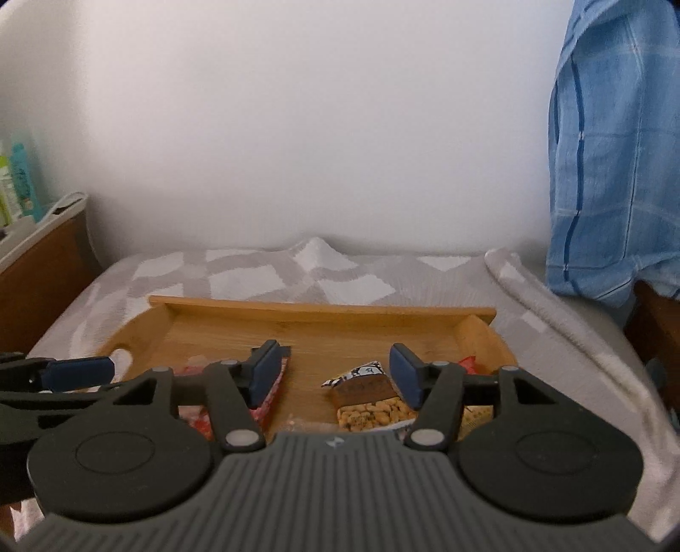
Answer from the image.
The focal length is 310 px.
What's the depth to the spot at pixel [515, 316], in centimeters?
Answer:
31.4 cm
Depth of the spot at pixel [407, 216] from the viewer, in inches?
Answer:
17.8 in
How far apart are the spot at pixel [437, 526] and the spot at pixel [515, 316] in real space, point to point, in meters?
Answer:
0.337 m
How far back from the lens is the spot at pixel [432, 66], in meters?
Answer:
0.329 m
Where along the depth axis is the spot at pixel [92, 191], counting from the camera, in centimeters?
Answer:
48.0 cm
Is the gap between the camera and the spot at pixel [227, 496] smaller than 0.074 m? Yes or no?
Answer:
yes
